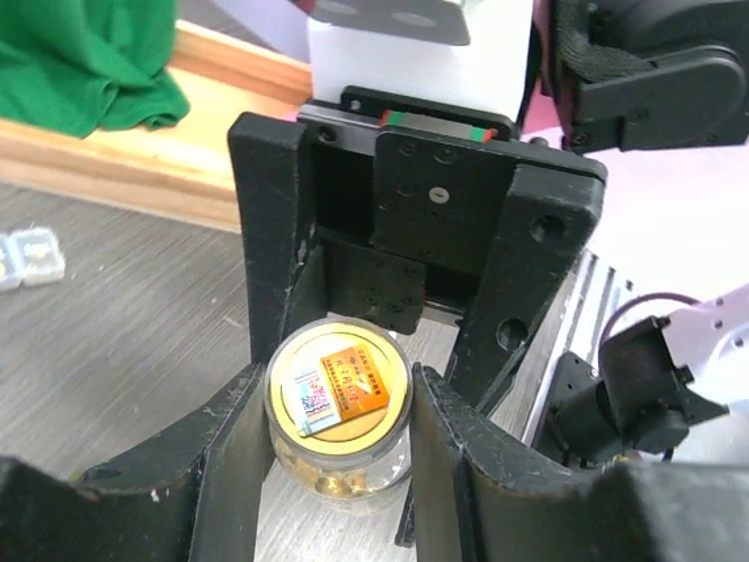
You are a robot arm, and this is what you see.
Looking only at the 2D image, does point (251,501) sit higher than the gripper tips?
no
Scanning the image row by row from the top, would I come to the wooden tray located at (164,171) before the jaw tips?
yes
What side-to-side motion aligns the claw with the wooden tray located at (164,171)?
5.6 in left
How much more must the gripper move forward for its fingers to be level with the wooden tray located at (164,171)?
10.8 in
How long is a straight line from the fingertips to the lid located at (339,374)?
0.6 in
